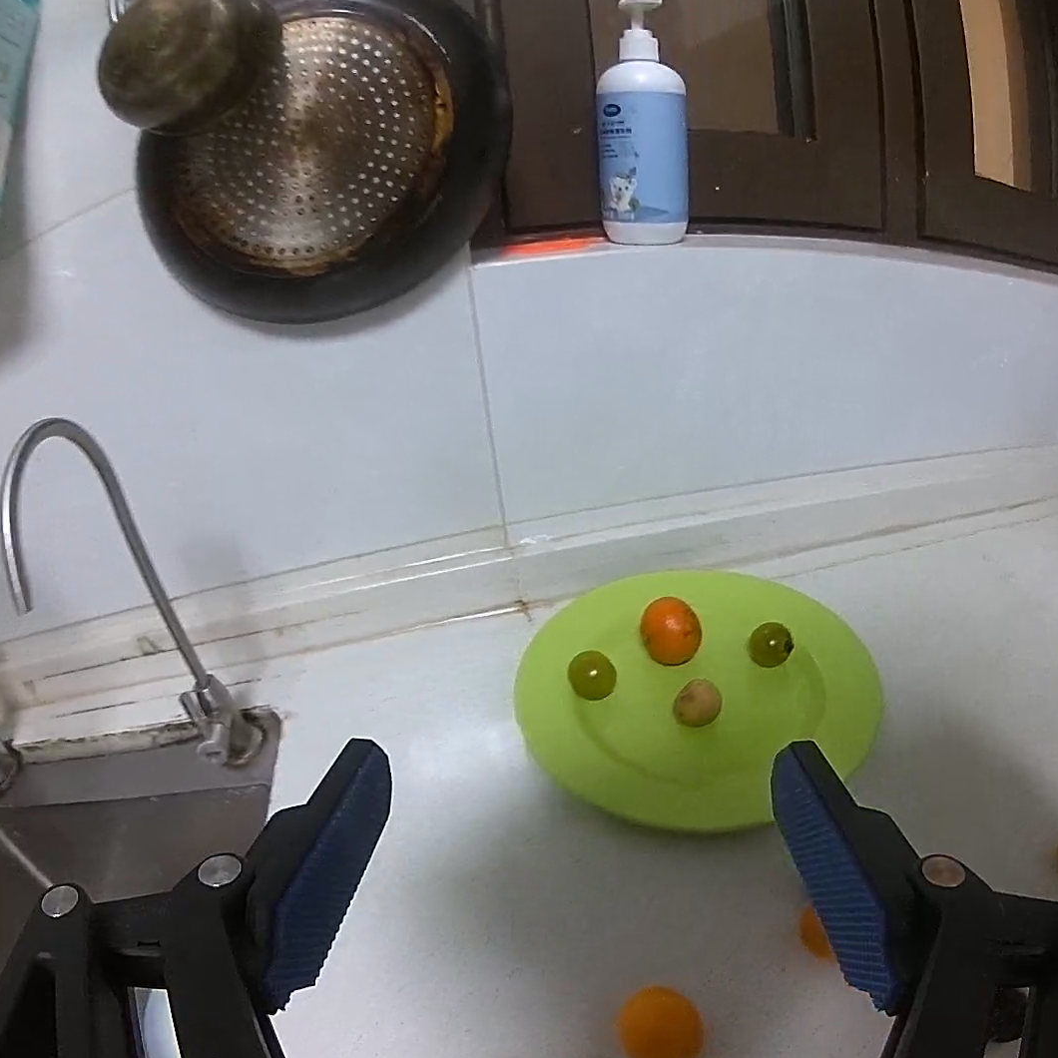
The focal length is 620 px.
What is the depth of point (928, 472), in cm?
49.9
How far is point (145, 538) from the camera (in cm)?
36.9
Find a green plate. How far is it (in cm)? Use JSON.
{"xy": [624, 755], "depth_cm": 33.0}
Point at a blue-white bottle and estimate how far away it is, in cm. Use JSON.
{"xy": [640, 106], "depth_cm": 29.9}
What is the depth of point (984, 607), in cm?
41.3
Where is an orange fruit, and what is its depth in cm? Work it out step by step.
Pixel: (668, 628)
Edges: (670, 597), (670, 665)
Span in pixels = 665 - 597 = 68 px
True span ≈ 4.2 cm
Depth = focal length * true span / span in pixels = 620 * 4.2 / 68 = 38.3 cm
